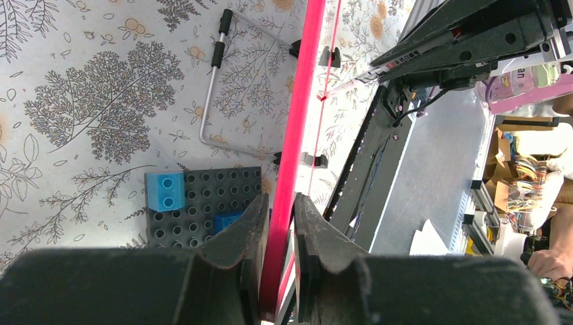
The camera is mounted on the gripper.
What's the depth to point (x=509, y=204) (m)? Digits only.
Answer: 2.178
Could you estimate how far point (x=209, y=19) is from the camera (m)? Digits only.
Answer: 0.306
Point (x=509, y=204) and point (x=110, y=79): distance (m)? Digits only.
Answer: 2.690
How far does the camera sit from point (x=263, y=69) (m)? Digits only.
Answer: 0.354
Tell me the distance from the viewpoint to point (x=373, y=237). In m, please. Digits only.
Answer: 0.512
